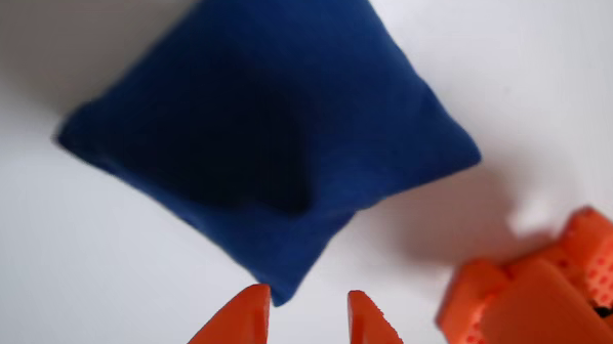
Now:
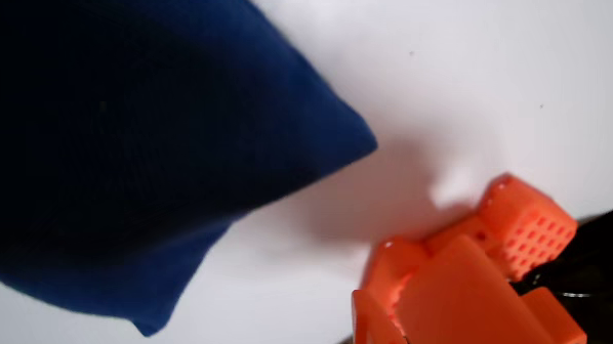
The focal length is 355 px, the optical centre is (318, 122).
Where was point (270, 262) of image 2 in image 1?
[365, 274]
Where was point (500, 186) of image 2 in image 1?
[582, 217]
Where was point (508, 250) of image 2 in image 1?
[590, 281]
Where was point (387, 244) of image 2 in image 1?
[471, 265]
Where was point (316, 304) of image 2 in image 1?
[400, 324]
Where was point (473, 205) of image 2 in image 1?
[553, 235]
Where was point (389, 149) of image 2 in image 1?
[477, 174]
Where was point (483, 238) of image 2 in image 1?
[565, 265]
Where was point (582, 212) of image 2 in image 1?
out of view
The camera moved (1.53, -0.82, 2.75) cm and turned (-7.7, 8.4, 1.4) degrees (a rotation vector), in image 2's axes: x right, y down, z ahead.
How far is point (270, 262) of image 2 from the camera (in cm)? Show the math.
In image 1: (365, 274)
Lens distortion: small
Corrected for the turn = (365, 274) rotated by (7.7, -8.4, -1.4) degrees = (315, 219)
Parallax in x = 315 - 270 = 45 px
Pixels from centre = 315 - 318 = -3 px
Depth = (focal length * move right - pixels from centre * move ahead) / parallax = (355 * 1.53 - (-3) * 2.75) / 45 = (543.15 - (-8.25)) / 45 = 551.4 / 45 = 12.3 cm
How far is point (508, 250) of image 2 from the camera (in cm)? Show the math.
In image 1: (590, 281)
Lens distortion: small
Corrected for the turn = (590, 281) rotated by (7.7, -8.4, -1.4) degrees = (508, 210)
Parallax in y = 210 - 250 = -40 px
Pixels from centre = 210 - 122 = 88 px
Depth = (focal length * move down - pixels from centre * move ahead) / parallax = (355 * (-0.82) - 88 * 2.75) / (-40) = (-291.1 - 242) / (-40) = -533.1 / (-40) = 13.3 cm
